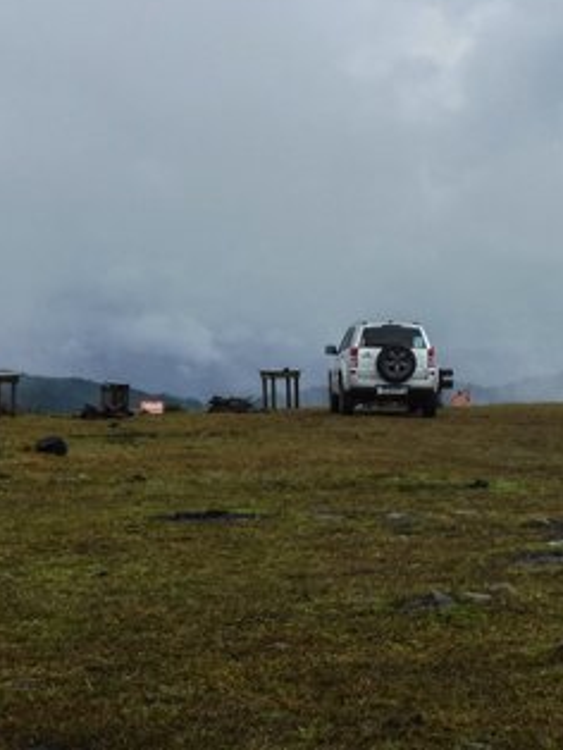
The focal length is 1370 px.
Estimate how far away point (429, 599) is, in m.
8.684
